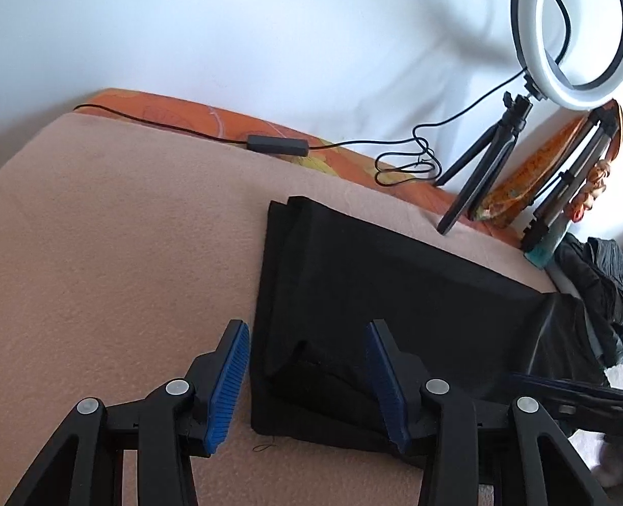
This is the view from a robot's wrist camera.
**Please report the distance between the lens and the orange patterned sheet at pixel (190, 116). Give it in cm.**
32.7

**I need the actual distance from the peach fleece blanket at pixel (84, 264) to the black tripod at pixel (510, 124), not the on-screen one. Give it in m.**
0.442

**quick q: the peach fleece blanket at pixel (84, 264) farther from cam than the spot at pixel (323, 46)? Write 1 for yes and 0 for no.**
0

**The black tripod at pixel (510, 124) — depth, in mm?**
303

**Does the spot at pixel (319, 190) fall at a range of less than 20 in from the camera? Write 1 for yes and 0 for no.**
1

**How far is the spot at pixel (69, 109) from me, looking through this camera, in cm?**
32.3

